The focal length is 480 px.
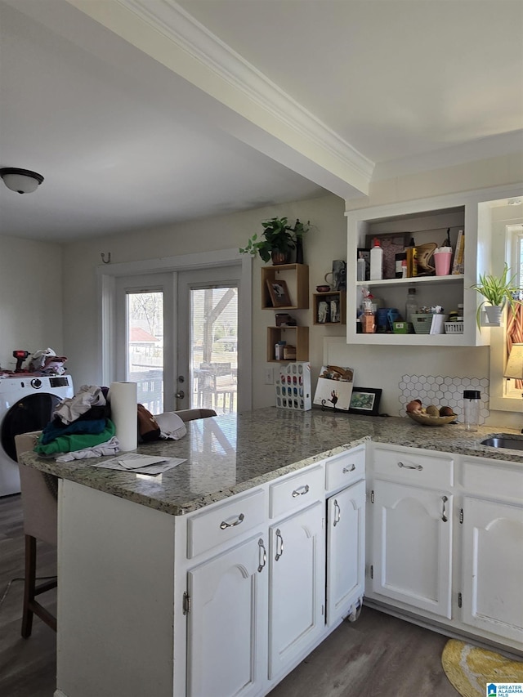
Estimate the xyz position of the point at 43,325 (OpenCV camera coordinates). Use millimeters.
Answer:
(-2240, -235, 4902)

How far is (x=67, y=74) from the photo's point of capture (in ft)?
5.88

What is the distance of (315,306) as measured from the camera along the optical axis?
3127mm

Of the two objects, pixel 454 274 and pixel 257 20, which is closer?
pixel 257 20

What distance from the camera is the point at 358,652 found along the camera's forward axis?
2070mm

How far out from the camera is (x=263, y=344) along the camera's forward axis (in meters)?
3.57

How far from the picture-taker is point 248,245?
3.57 m

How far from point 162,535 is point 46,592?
1.65m

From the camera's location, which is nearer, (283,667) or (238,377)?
(283,667)

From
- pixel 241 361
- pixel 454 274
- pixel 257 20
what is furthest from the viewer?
pixel 241 361

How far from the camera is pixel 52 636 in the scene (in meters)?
2.18

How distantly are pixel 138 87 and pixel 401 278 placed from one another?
5.39 feet

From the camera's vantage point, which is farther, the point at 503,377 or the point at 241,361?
the point at 241,361

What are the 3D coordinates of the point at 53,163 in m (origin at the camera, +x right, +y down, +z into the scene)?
(-1.18, -1.05, 2.70)

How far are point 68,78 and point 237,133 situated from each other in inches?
26.3

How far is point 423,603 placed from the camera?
2215mm

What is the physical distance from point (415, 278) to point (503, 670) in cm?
183

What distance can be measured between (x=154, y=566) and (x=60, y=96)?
1836mm

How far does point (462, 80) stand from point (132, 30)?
1.21 metres

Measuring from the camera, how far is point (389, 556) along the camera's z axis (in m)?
2.32

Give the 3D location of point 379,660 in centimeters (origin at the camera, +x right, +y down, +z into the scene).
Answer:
(50, 132, 202)

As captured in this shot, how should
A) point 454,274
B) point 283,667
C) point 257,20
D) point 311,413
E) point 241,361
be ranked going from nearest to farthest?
1. point 257,20
2. point 283,667
3. point 454,274
4. point 311,413
5. point 241,361

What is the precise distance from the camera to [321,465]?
2.01 meters
